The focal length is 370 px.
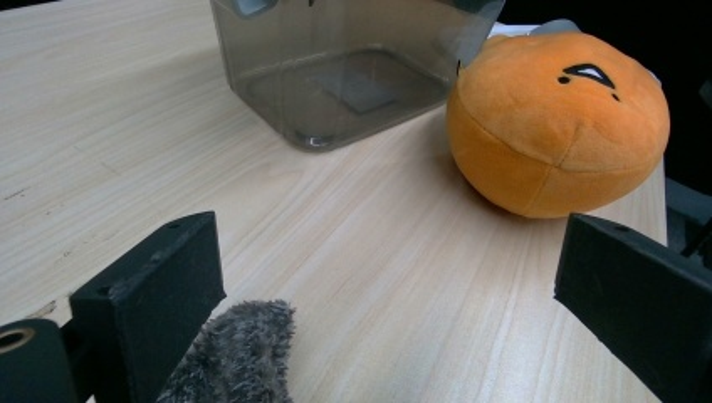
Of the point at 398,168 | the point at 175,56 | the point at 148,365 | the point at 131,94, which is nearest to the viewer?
the point at 148,365

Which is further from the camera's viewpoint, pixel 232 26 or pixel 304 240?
pixel 232 26

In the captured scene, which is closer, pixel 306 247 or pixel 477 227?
pixel 306 247

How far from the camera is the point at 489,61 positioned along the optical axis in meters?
0.22

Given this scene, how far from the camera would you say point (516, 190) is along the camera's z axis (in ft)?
0.69

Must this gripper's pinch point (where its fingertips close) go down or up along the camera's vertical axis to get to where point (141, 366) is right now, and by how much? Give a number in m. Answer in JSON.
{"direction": "down", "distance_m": 0.021}

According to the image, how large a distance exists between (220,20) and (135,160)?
115 mm

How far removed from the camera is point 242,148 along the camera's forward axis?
0.849 feet

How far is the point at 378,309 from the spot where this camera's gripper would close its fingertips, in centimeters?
8.6

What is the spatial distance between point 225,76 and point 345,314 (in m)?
0.25

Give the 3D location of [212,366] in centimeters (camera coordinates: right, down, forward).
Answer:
(-4.9, 5.7, 12.5)

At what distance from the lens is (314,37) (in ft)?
0.66

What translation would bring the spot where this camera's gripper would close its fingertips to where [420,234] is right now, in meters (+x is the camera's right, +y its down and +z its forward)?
(0.030, 0.013, 0.111)

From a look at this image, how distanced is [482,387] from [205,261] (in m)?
0.14

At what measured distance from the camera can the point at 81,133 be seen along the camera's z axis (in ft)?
0.81

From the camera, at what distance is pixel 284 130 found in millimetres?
264

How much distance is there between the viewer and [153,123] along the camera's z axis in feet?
0.87

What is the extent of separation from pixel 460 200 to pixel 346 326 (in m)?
0.12

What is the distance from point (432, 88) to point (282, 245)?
190 mm

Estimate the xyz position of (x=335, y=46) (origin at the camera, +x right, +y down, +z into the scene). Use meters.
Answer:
(-0.012, -0.088, 0.207)

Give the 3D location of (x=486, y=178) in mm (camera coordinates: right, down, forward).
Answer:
(78, -14, 220)

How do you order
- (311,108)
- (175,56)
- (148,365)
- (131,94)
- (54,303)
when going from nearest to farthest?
(148,365)
(54,303)
(311,108)
(131,94)
(175,56)

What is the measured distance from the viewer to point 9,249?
0.595 feet

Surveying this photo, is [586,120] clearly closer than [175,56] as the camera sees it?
Yes

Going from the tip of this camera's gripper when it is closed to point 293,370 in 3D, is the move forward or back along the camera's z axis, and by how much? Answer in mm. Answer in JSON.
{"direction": "forward", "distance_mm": 46}

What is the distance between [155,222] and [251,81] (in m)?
0.12

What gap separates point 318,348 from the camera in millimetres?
167
